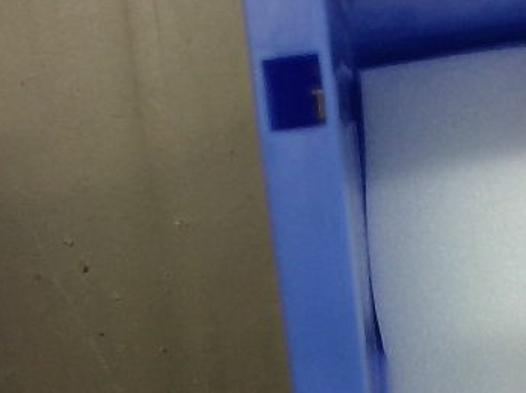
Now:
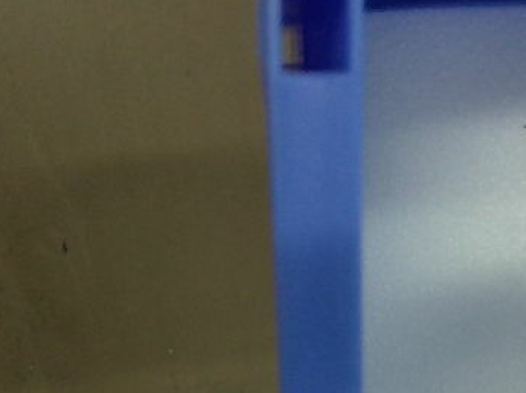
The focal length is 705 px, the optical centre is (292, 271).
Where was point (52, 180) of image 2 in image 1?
out of view
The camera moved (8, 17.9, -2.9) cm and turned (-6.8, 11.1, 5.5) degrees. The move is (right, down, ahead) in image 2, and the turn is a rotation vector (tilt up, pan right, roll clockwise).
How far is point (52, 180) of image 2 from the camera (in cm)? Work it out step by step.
In image 1: out of view, so can't triangulate
Depth ≈ 32.2 cm
